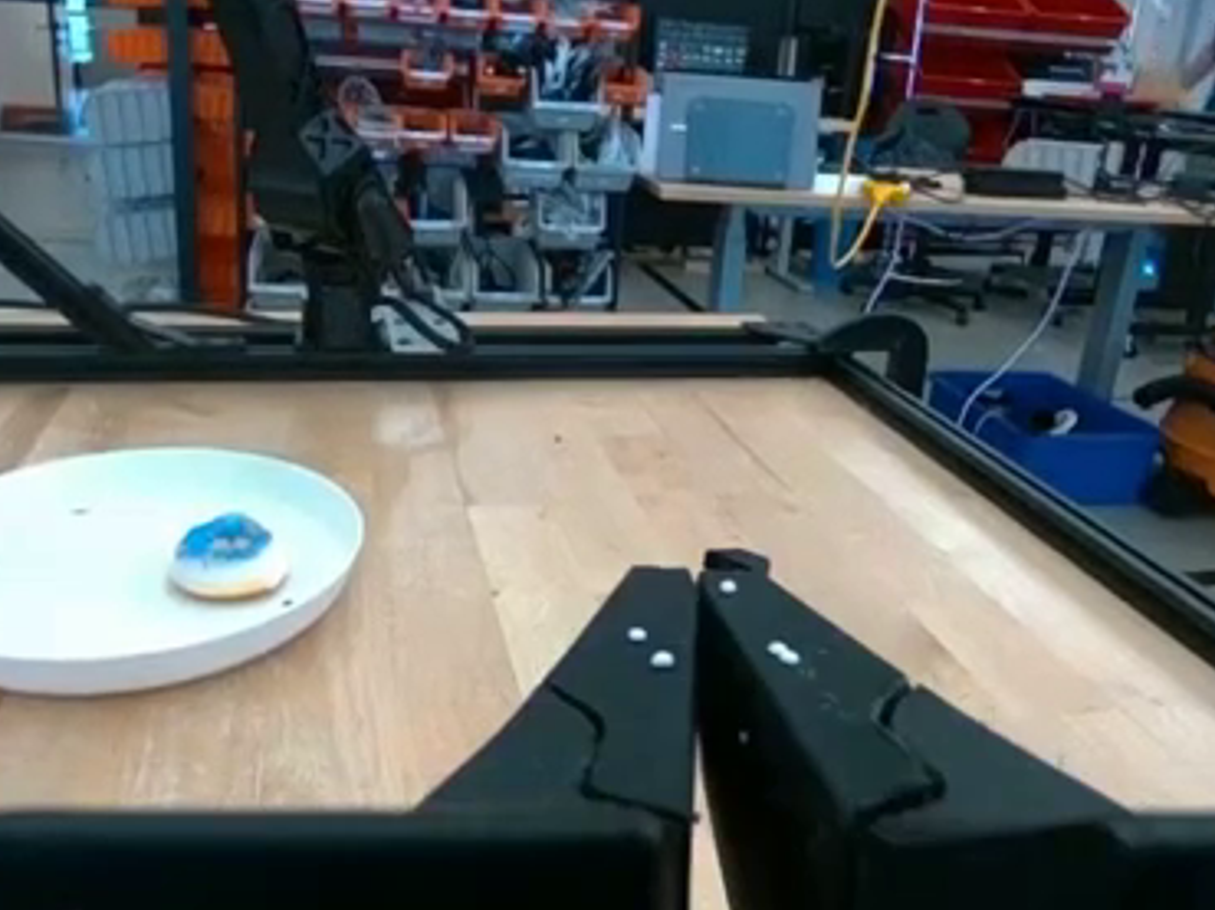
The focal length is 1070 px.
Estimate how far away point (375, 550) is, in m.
0.500
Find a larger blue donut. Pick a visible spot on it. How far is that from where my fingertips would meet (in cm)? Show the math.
Where the fingertips would meet: pixel (688, 587), depth ~ 10.9 cm
Larger blue donut: pixel (221, 540), depth ~ 45.3 cm
Forward = object depth - fingertip depth = 45.3 - 10.9 = 34.4 cm
Right of the fingertips ~ -16.6 cm
Down from the fingertips ~ 3.9 cm
Straight-line distance = sqrt(forward**2 + right**2 + down**2) = sqrt(34.4**2 + (-16.6)**2 + 3.9**2) = 38.4 cm
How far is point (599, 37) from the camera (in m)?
2.443
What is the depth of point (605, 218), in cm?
245.6
